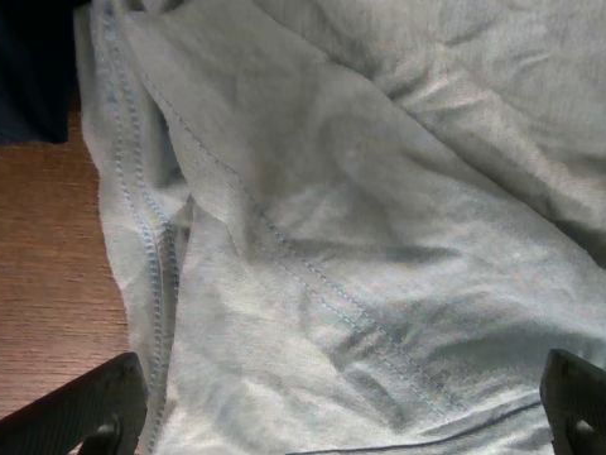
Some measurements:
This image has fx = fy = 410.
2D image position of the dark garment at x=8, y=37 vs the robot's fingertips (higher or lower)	higher
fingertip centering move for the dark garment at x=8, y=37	left 3 inches, then up 3 inches
